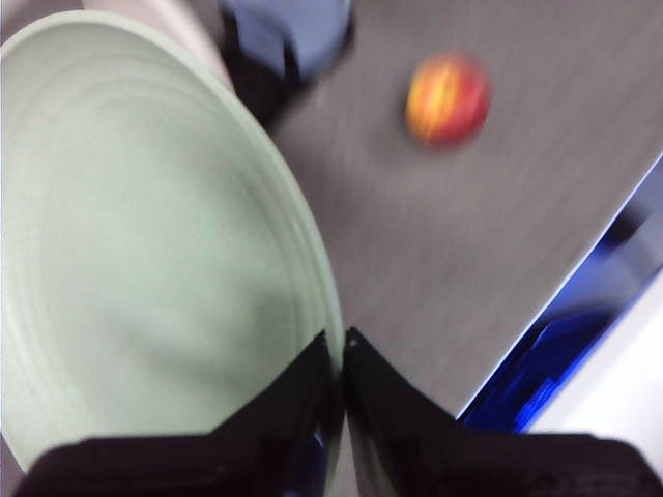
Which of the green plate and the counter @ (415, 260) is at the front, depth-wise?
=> green plate
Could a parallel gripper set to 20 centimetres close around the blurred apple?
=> yes
